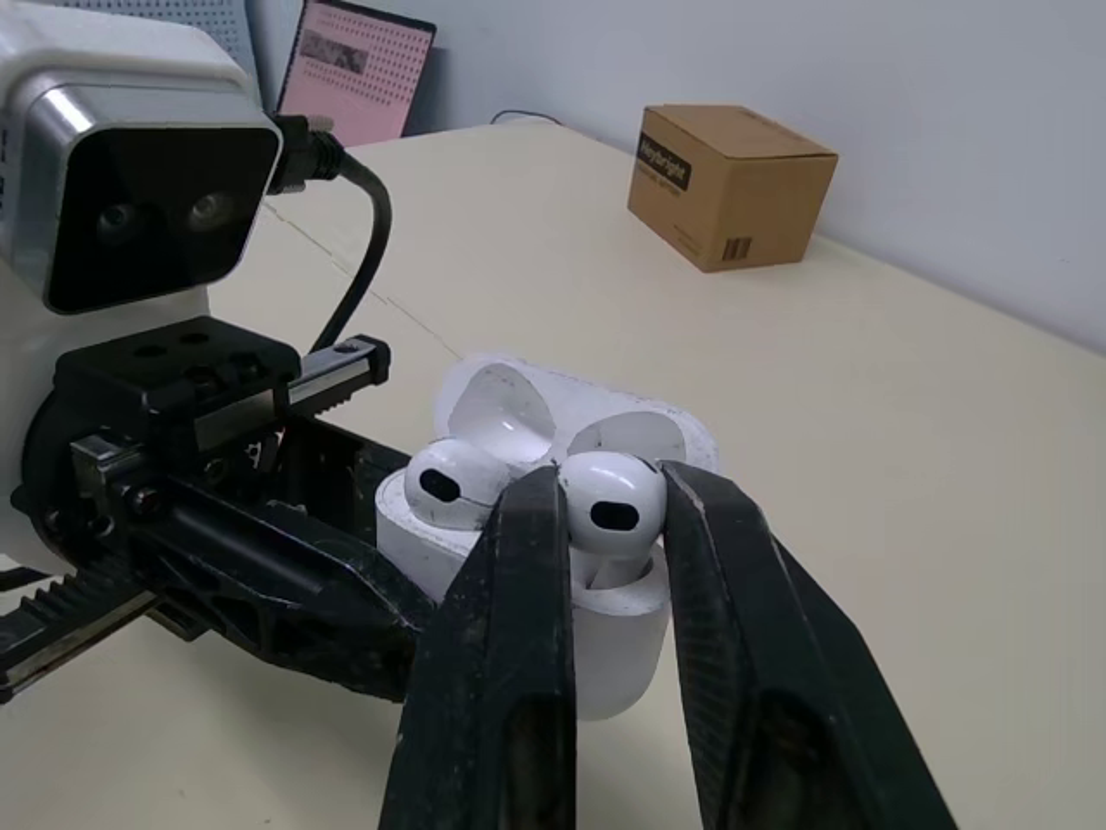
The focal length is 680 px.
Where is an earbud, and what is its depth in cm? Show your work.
Position in the image: (455, 479)
Opposite edges: (428, 522), (475, 447)
Apparent span = √((475 - 428)² + (522 - 447)²) = 89 px
Actual span ≈ 1.3 cm
Depth = focal length × actual span / apparent span = 680 × 1.3 / 89 = 9.9 cm
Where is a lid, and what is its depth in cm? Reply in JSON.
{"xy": [731, 130], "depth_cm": 54.6}
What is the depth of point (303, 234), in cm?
53.4
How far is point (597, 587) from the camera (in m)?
0.100
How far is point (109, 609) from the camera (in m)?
0.121
